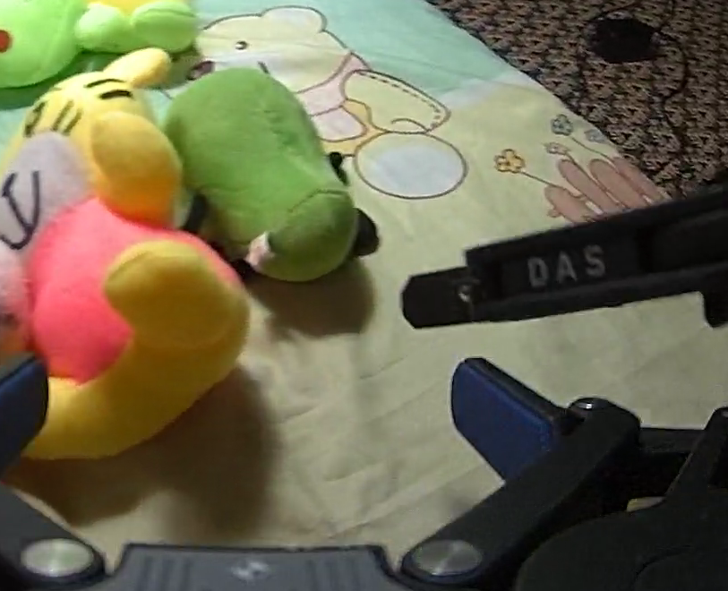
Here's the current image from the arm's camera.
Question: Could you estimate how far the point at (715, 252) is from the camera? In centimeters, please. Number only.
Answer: 11.5

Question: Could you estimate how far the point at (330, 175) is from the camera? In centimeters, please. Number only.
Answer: 31.4

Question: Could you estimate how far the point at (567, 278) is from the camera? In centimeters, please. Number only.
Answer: 14.1

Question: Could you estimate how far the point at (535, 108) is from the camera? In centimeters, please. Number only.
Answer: 43.8

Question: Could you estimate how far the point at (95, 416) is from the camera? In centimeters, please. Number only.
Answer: 23.5

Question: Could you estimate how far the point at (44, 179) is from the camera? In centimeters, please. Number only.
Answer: 25.4

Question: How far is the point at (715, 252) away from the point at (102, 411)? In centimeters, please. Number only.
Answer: 21.1

